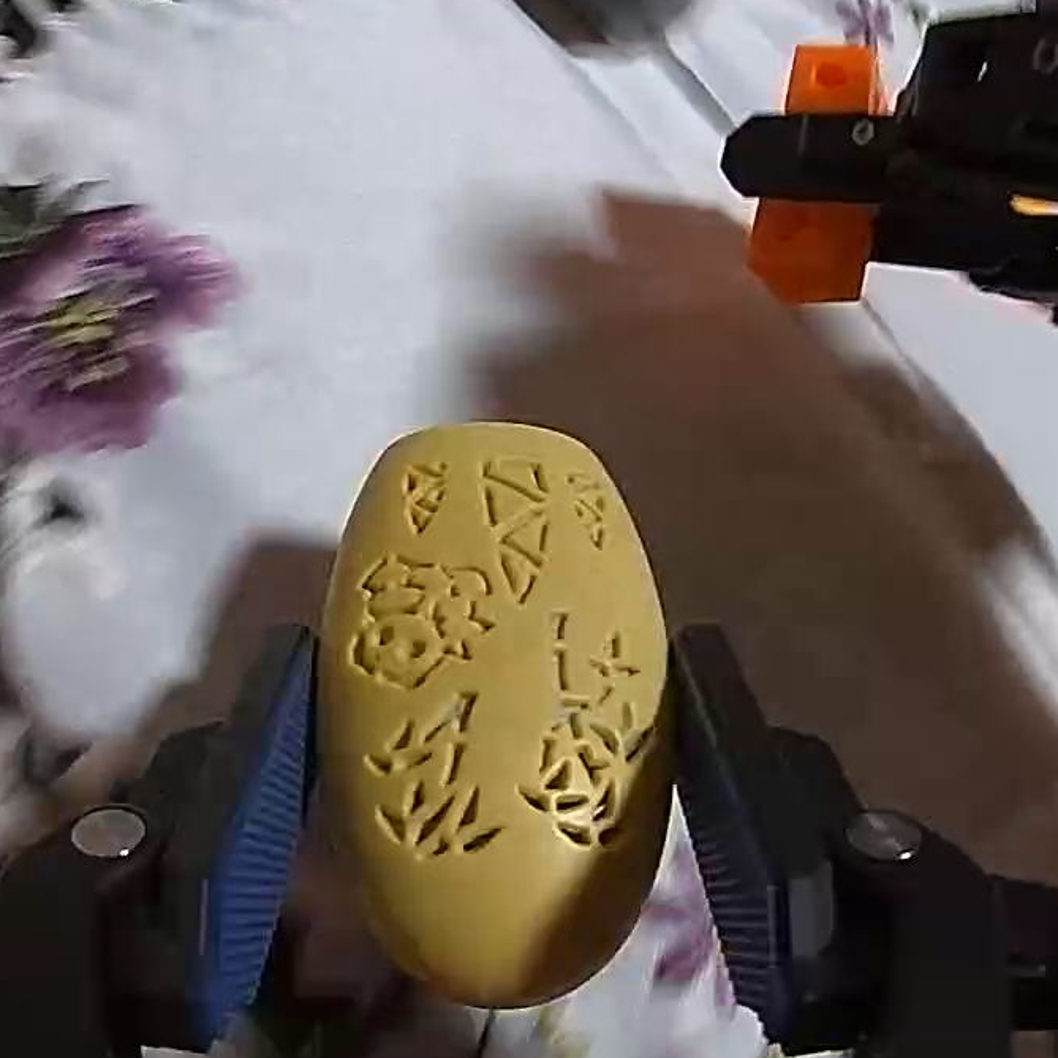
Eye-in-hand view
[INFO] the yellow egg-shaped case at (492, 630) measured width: 1.5 inches
